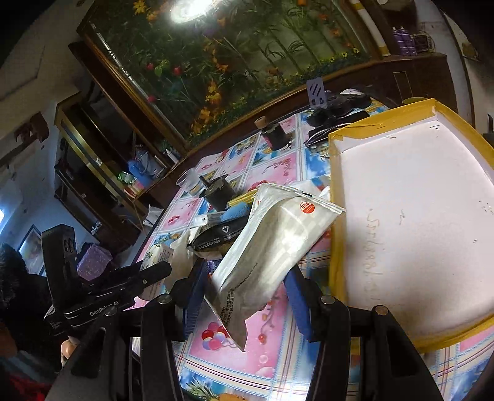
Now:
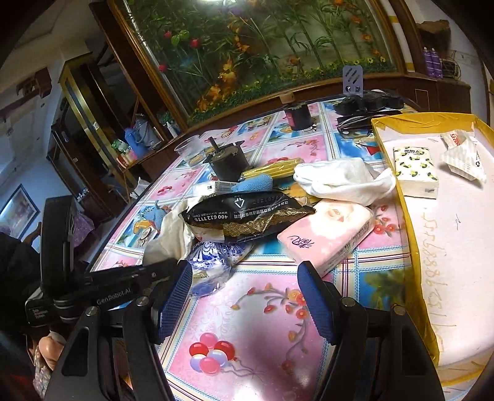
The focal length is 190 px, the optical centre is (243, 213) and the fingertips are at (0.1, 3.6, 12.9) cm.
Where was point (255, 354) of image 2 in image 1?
[240, 332]
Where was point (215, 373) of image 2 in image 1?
[218, 348]
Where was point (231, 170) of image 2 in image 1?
[222, 199]
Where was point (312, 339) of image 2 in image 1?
[277, 317]
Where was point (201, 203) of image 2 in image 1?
[200, 235]
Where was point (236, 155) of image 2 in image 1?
[223, 188]
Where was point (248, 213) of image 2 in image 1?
[233, 235]
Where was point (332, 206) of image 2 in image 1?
[291, 222]
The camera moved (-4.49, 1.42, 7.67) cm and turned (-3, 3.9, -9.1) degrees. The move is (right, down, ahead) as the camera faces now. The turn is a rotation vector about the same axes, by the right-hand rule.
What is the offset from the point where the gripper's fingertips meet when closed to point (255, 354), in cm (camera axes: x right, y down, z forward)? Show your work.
Match in image 1: (240, 332)
Lens distortion: too large to triangulate
Depth by eye ≈ 11.7 cm
Right of the camera ≈ 0.9 cm
Down from the camera ≈ 11.0 cm
From the fingertips = (right, down, depth) − fingertips = (0.9, 11.0, 11.7) − (0.1, 3.6, 12.9) = (0.8, 7.4, -1.2) cm
If I closed now, would that point be between the fingertips? no
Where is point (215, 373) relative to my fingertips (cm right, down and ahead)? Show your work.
Match in image 1: (218, 348)
Lens distortion: too large to triangulate
Depth by eye ≈ 11.3 cm
Right of the camera ≈ -2.4 cm
Down from the camera ≈ 13.1 cm
From the fingertips = (right, down, depth) − fingertips = (-2.4, 13.1, 11.3) − (0.1, 3.6, 12.9) = (-2.5, 9.5, -1.6) cm
If I closed now, would that point be between the fingertips? no
